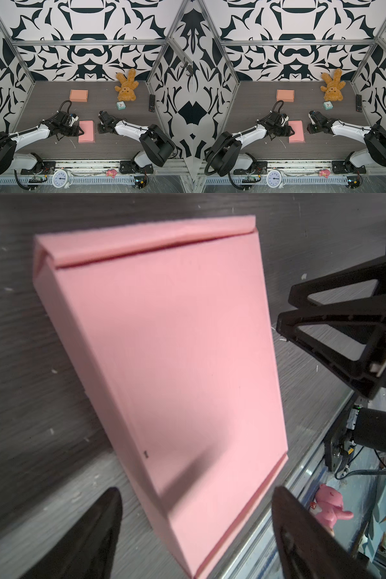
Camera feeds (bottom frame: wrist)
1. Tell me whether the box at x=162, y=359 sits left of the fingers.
Yes.
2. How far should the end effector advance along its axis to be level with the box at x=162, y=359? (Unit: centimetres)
1.8 cm.
